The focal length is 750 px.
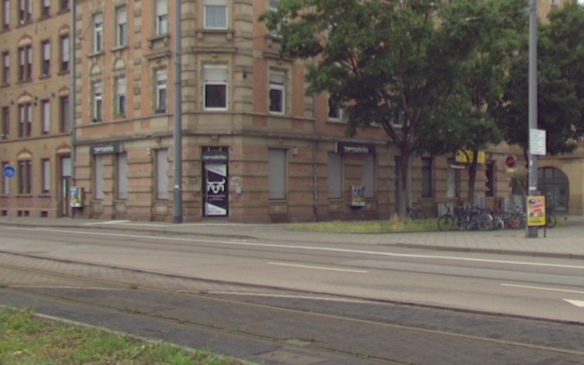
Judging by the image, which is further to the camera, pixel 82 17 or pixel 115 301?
pixel 82 17

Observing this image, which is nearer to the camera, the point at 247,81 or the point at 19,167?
the point at 247,81

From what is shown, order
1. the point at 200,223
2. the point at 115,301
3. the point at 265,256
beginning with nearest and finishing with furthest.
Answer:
the point at 115,301 < the point at 265,256 < the point at 200,223

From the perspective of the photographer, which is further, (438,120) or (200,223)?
(200,223)

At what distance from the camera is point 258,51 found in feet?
114

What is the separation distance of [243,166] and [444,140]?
918cm

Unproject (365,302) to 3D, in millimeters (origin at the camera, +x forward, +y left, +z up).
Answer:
(10088, -1006, -1587)

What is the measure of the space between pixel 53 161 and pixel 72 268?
2926 centimetres

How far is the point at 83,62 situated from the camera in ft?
135

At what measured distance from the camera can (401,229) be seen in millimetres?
29902

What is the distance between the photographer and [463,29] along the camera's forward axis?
2624cm

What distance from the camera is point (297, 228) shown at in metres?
30.3

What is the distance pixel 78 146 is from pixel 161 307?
32.6 metres

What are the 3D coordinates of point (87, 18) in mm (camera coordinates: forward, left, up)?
(40942, 10625, 8414)

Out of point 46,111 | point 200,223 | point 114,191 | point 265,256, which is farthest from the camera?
point 46,111

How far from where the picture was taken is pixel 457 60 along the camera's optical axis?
3086cm

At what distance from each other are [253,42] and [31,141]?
694 inches

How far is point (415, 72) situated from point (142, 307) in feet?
73.8

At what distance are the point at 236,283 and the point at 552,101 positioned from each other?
26.8 m

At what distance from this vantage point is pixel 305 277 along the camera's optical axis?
45.0ft

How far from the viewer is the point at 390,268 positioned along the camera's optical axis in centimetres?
1546

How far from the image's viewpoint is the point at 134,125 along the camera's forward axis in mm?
37347

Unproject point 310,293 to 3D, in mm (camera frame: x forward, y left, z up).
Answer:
(10989, -296, -1584)
